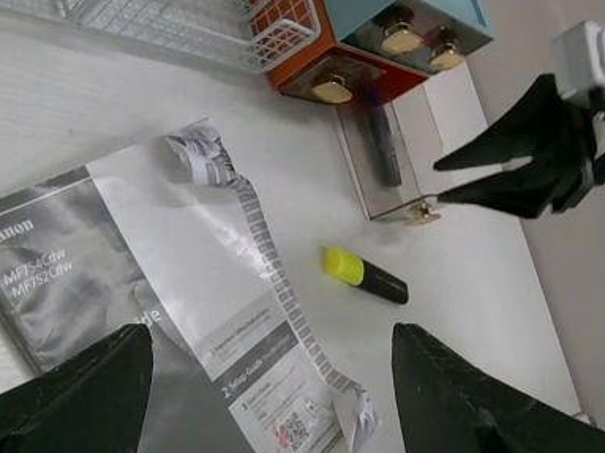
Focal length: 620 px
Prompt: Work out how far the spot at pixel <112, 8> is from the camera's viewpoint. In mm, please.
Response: Close to 454 millimetres.

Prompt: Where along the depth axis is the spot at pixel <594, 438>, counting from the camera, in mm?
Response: Looks like 76 millimetres.

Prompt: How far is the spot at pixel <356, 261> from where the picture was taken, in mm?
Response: Looks like 528 millimetres.

